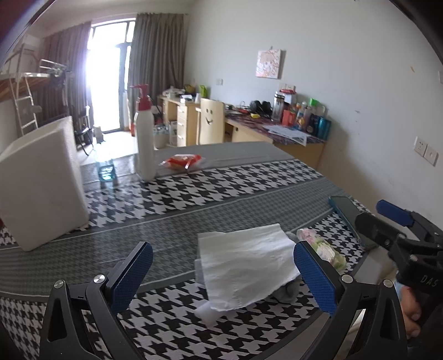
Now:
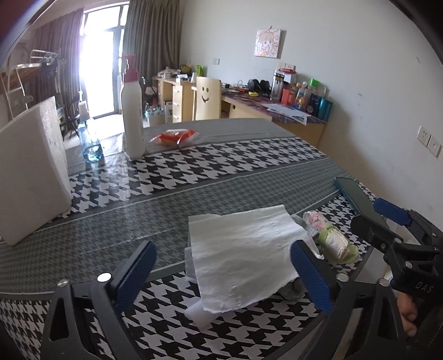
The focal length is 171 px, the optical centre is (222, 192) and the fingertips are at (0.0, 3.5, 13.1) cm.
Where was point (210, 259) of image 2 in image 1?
[217, 268]
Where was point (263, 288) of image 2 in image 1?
[260, 291]
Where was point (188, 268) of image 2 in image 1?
[198, 275]
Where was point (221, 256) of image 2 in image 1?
[225, 265]
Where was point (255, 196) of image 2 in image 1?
[255, 216]
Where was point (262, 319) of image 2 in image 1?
[260, 318]
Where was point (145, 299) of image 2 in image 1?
[161, 301]
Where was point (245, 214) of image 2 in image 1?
[246, 231]
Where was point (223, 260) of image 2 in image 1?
[227, 269]
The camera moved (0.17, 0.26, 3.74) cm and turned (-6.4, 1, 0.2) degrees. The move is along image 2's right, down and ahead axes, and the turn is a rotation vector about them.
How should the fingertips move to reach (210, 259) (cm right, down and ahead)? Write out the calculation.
Match in image 1: (217, 268)
Lens distortion: too large to triangulate
Depth ≈ 14.7 cm
Right of the camera ≈ -1.1 cm
Down from the camera ≈ 6.1 cm
Offset = (right, down, depth) - fingertips = (-1.1, 6.1, 14.7) - (0.0, 3.5, 13.1) = (-1.1, 2.6, 1.6) cm
If I closed now, would that point be between the fingertips? no
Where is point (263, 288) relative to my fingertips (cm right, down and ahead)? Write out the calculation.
Match in image 1: (260, 291)
Lens distortion: too large to triangulate
Depth ≈ 12.6 cm
Right of the camera ≈ 3.4 cm
Down from the camera ≈ 8.2 cm
Offset = (right, down, depth) - fingertips = (3.4, 8.2, 12.6) - (0.0, 3.5, 13.1) = (3.4, 4.7, -0.5) cm
If I closed now, would that point be between the fingertips? no
